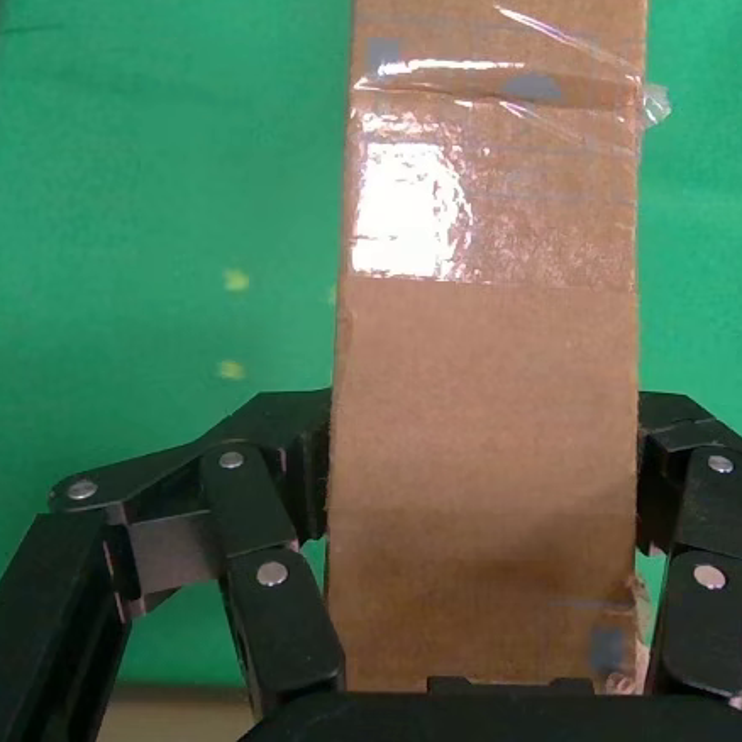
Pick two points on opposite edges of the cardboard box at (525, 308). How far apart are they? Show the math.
True span: about 4.9 cm
Edge pixels: (340, 305), (636, 311)
Span in the image = sqrt((636 - 340)^2 + (311 - 305)^2) = 296 px
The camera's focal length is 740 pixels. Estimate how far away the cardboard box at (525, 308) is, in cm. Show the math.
Depth = focal length * true span / span in the image = 740 * 4.9 / 296 = 12.3 cm
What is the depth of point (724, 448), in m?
0.12
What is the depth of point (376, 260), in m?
0.12
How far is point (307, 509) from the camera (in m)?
0.13
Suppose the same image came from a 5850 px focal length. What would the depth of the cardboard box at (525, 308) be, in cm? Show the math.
Depth = focal length * true span / span in the image = 5850 * 4.9 / 296 = 96.8 cm
